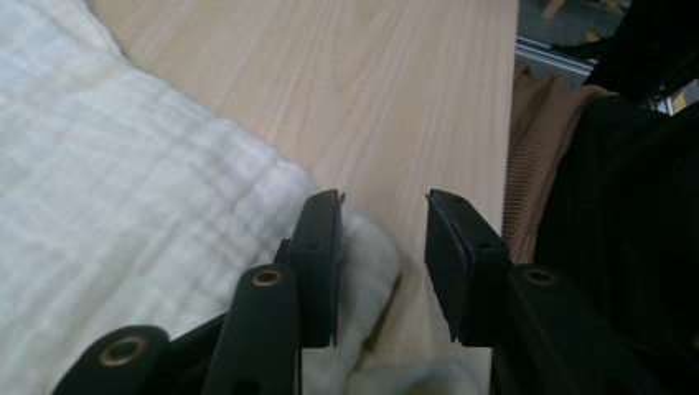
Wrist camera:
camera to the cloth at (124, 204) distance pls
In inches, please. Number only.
4.2

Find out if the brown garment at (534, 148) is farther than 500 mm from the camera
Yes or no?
no

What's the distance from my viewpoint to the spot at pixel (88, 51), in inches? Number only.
5.1

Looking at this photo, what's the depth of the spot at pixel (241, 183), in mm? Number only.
113

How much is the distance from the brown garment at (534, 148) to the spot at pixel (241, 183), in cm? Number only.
18.6

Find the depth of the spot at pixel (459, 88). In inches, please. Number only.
5.9

